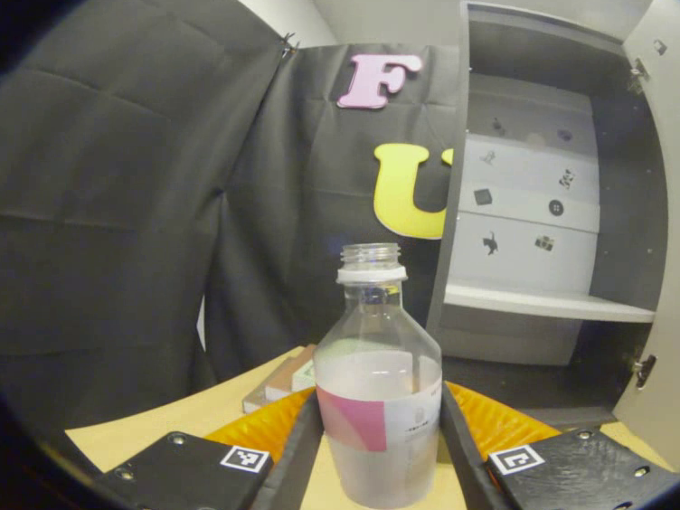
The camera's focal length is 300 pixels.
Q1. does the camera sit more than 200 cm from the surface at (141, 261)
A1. No.

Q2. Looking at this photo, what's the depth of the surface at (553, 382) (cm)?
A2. 42.2 cm.

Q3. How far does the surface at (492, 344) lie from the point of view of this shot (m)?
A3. 0.564 m.

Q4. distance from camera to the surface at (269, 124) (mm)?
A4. 1004 mm.

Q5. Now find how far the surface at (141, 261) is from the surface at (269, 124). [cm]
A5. 73.2 cm.

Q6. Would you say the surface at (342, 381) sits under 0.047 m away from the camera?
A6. No.

